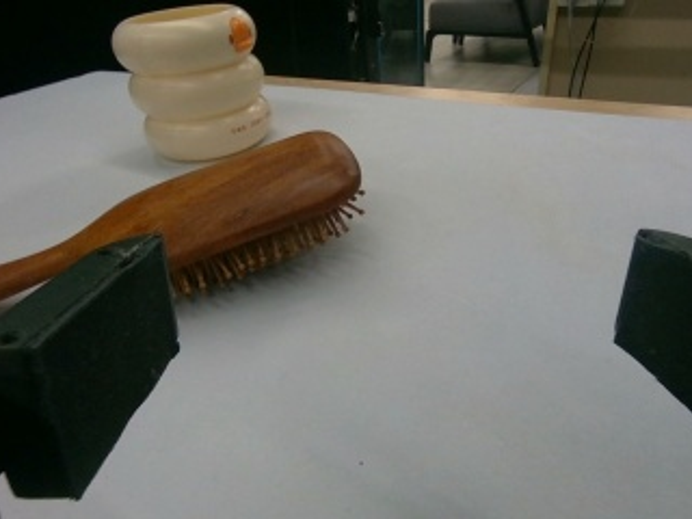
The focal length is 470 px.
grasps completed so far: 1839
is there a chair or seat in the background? yes, there's part of a grey seat with dark legs in the background.
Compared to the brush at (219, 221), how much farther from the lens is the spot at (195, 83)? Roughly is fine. Something like 0.13 m.
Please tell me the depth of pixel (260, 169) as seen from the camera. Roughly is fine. I'd say 0.22 m.
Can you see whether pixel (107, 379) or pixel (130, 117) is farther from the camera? Pixel (130, 117) is deeper.
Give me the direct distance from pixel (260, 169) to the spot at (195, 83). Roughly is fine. Around 0.16 m.
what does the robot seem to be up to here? probably reaching for something on the table
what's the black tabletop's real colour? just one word white
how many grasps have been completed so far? 1839 grasps
